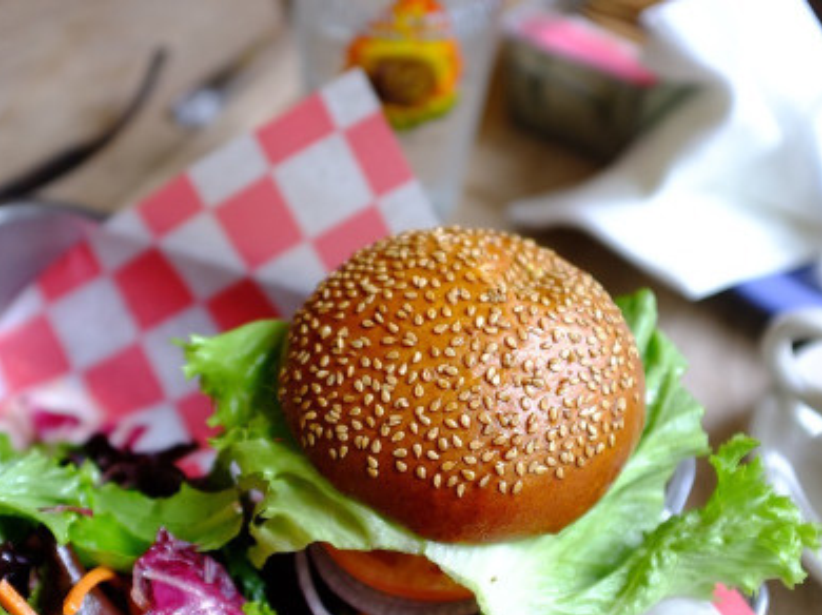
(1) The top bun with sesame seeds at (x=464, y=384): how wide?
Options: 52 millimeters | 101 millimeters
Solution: 101 millimeters
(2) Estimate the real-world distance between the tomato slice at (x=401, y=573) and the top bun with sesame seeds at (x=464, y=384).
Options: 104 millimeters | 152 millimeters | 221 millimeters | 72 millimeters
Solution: 72 millimeters
